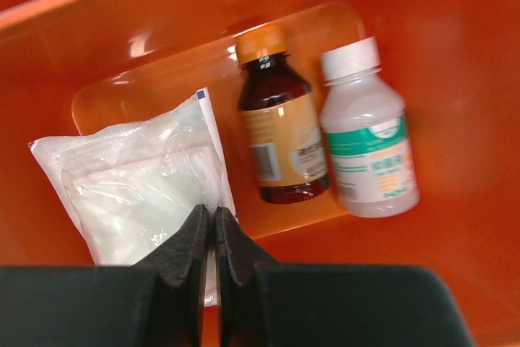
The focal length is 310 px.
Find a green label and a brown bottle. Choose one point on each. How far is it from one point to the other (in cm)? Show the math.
Green label: at (356, 142), depth ≈ 17.3 cm
Brown bottle: at (276, 101), depth ≈ 16.7 cm
Difference in the image plane ≈ 5.0 cm
Depth difference = 17.3 − 16.7 = 0.6 cm
Distance = √(difference in the image plane² + depth difference²) = √(5.0² + 0.6²) = 5.0 cm
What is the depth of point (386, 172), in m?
0.173
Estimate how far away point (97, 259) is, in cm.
16.0
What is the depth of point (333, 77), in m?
0.176
